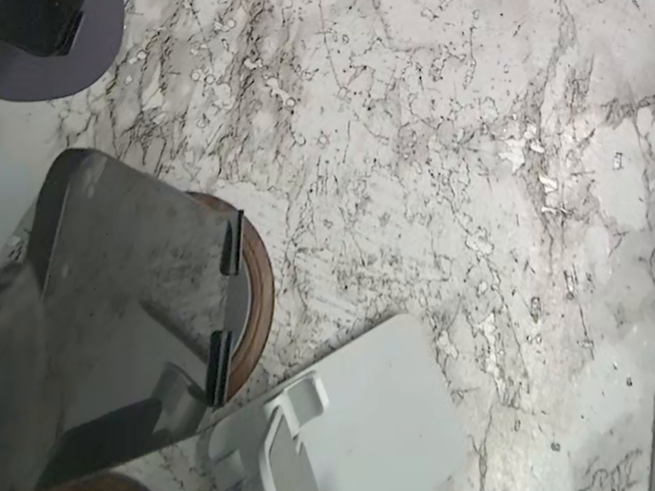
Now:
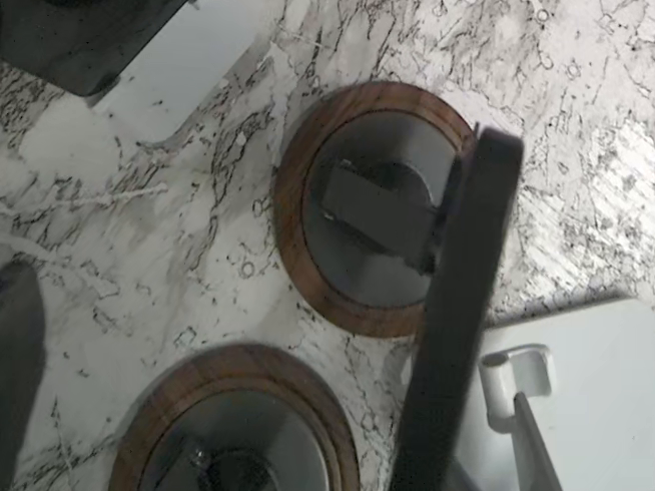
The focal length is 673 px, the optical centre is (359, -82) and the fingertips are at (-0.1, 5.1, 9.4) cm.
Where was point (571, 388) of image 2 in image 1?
[353, 408]
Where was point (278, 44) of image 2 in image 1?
[63, 191]
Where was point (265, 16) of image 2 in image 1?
[48, 170]
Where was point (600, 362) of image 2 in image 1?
[377, 377]
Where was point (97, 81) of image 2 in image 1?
out of view
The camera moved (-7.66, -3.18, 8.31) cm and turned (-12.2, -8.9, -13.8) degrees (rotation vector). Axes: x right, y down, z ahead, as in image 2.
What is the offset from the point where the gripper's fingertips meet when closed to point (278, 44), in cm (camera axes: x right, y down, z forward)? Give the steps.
Match in image 1: (63, 191)
Lens distortion: small
Without the rotation = (63, 191) rotated by (12.2, 8.9, 13.8) degrees = (157, -31)
Parallax in x = 157 − 278 = -121 px
Pixels from centre = 157 − 359 = -202 px
Depth = (focal length × move right − pixels from centre × move ahead) / parallax = (673 × (-7.66) − (-202) × 8.31) / (-121) = (-5155.18 − (-1678.62)) / (-121) = -3476.56 / (-121) = 28.7 cm
Right of the camera ≈ -3.5 cm
Down from the camera ≈ 5.1 cm
From the fingertips = (right, down, depth) − fingertips = (-3.5, 5.1, 28.7) − (-0.1, 5.1, 9.4) = (-3.4, 0.0, 19.3) cm
Between the fingers? no
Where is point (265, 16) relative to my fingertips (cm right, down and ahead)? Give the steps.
Match in image 1: (48, 170)
Lens distortion: small
Without the rotation = (48, 170) rotated by (12.2, 8.9, 13.8) degrees = (148, -52)
Parallax in x = 148 − 265 = -117 px
Pixels from centre = 148 − 359 = -211 px
Depth = (focal length × move right − pixels from centre × move ahead) / parallax = (673 × (-7.66) − (-211) × 8.31) / (-117) = (-5155.18 − (-1753.41)) / (-117) = -3401.77 / (-117) = 29.1 cm
Right of the camera ≈ -4.1 cm
Down from the camera ≈ 4.0 cm
From the fingertips = (right, down, depth) − fingertips = (-4.1, 4.0, 29.1) − (-0.1, 5.1, 9.4) = (-4.0, -1.1, 19.7) cm
Between the fingers? no
